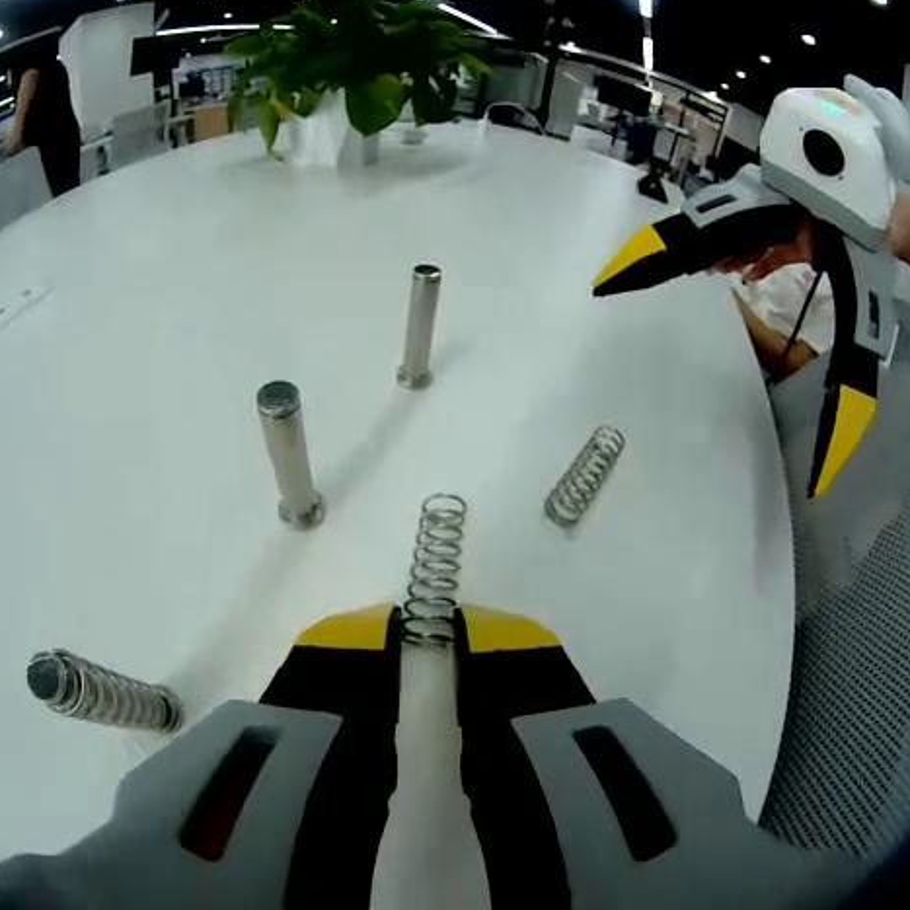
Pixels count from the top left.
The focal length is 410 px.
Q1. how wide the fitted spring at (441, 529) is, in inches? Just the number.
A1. 0.7

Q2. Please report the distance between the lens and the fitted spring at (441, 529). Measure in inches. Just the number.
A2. 5.9

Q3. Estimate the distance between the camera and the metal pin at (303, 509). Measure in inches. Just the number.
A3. 5.5

